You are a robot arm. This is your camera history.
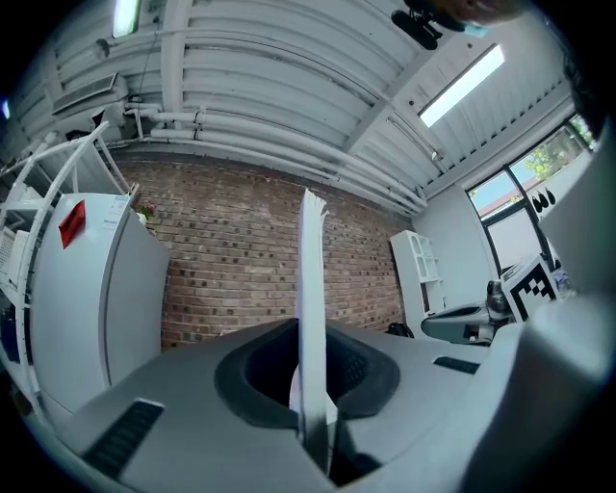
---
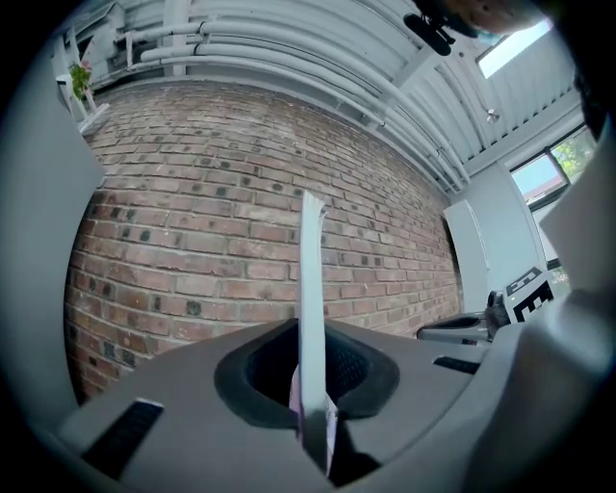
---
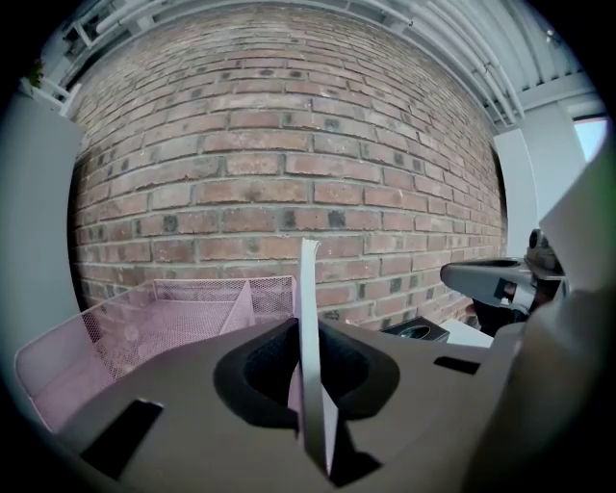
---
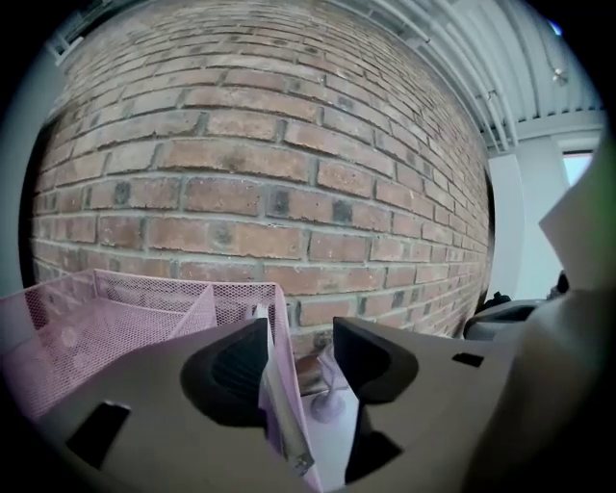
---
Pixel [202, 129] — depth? 15.2 centimeters
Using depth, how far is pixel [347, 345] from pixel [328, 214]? 18.6 centimeters
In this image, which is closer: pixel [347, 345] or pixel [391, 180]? pixel [347, 345]
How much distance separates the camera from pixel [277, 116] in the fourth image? 18.4 centimeters
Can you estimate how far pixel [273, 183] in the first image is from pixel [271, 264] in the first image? 81.9 centimeters
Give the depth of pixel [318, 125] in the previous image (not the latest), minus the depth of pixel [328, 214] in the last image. 5.3 centimeters
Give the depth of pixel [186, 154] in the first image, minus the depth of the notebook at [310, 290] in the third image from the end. 94.5 centimeters
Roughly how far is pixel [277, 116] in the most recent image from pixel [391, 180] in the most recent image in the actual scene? 24.7 centimeters
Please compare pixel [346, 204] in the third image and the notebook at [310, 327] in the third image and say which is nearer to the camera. the notebook at [310, 327] in the third image
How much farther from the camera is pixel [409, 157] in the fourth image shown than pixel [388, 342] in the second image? 21.9 centimeters
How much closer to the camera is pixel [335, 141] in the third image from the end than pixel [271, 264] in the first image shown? 32.3 centimeters
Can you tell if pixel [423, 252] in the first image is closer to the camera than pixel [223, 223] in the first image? no
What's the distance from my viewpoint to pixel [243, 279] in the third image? 27.8 centimeters
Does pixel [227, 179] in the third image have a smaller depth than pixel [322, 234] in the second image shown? yes
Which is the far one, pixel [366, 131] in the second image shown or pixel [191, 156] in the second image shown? pixel [366, 131] in the second image shown
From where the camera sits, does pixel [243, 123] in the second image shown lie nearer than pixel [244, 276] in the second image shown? no
